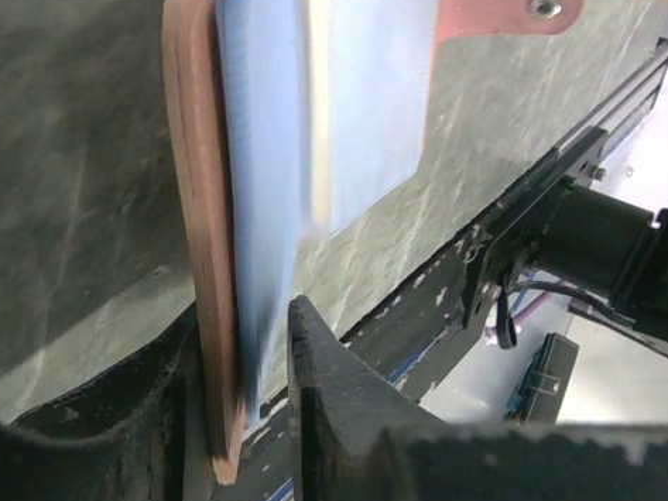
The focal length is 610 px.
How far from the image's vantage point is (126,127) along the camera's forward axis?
0.129 meters

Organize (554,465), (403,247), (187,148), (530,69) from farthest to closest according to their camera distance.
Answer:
1. (530,69)
2. (403,247)
3. (187,148)
4. (554,465)

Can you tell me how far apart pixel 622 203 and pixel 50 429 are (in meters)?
0.404

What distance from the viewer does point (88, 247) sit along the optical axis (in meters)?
0.135

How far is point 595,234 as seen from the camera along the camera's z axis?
0.394 m

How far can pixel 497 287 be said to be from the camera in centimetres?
37.6

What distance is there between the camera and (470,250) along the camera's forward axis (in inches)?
13.84

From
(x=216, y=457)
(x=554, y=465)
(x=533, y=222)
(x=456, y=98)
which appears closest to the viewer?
(x=554, y=465)

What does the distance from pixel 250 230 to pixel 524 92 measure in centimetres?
24.7

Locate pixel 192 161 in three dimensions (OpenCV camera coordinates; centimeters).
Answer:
(-2.5, -1.5, 10.4)

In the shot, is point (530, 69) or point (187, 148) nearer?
point (187, 148)

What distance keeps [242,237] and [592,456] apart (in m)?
0.092

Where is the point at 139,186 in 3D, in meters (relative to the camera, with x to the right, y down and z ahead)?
(-0.046, -0.015, 0.139)

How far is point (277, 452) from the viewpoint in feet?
0.855

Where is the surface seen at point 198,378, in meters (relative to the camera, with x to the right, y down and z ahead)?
(-0.025, 0.023, 0.109)

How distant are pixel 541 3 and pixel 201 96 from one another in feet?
0.489

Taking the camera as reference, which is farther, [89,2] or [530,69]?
[530,69]

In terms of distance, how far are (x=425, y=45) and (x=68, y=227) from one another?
0.434ft

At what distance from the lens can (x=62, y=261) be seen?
0.428ft

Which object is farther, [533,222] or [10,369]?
[533,222]

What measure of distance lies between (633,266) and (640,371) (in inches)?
28.80

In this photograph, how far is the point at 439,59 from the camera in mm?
232

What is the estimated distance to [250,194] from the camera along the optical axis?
0.118m
